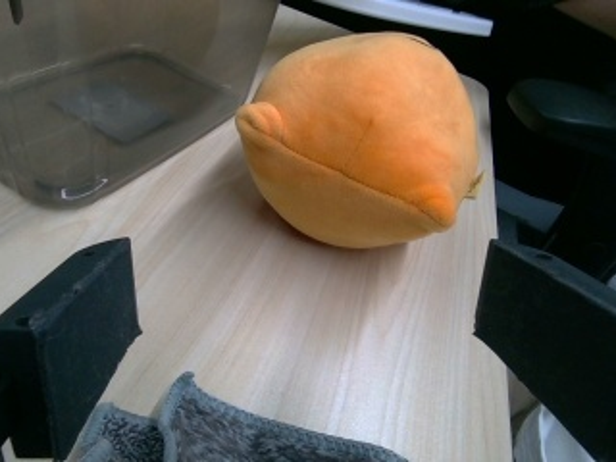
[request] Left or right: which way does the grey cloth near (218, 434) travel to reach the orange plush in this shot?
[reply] right
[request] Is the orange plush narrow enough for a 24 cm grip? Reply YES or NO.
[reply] YES
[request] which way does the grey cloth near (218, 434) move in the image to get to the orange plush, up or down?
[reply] up
